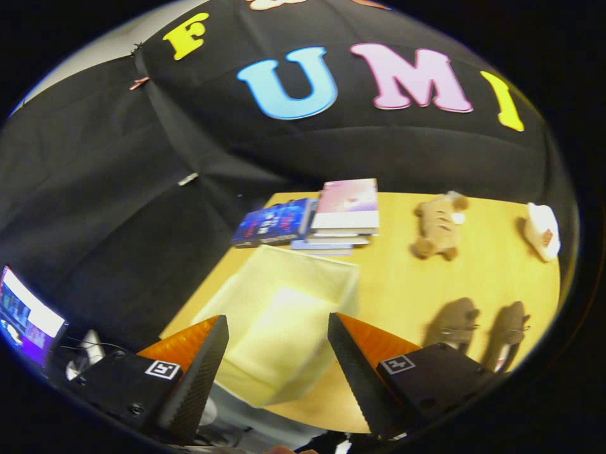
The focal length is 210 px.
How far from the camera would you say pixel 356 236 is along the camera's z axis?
489 millimetres

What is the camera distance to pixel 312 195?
0.850 m

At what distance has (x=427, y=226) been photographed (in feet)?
1.494

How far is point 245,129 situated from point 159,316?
104.3 centimetres

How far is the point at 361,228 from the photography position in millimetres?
463

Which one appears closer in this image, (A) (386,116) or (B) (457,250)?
(B) (457,250)

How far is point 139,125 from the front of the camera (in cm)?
60.6

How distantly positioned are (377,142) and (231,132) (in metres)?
0.580

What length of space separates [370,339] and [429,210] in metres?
0.511

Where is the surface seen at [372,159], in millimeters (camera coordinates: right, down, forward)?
(253, -278, 680)

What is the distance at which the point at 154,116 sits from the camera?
2.167 feet

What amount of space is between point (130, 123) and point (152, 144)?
0.180 meters

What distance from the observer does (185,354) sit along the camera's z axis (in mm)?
74

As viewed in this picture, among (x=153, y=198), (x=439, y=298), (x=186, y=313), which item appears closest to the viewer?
(x=439, y=298)

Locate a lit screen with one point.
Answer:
(27, 315)

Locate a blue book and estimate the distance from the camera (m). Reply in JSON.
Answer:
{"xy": [273, 224], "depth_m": 0.633}

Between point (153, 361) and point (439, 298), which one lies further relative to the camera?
point (439, 298)

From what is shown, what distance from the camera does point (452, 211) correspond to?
0.462 m

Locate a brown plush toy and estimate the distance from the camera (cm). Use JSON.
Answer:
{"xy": [437, 227], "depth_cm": 42.7}

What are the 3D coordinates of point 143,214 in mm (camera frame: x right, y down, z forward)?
(-685, -74, 705)

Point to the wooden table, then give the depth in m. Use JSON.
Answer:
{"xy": [399, 284], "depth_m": 0.413}
